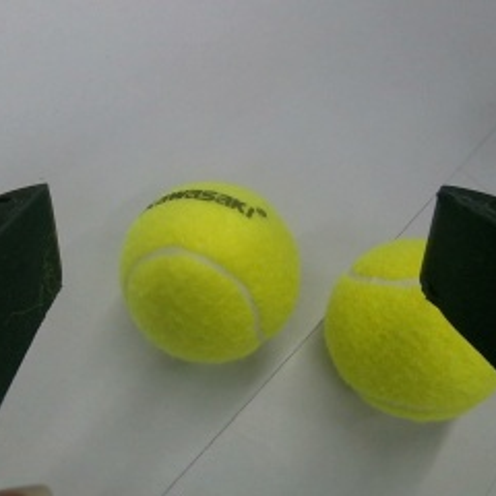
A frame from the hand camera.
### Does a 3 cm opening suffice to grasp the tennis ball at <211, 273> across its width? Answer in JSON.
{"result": false}

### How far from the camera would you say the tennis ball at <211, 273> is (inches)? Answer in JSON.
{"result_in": 5.5}

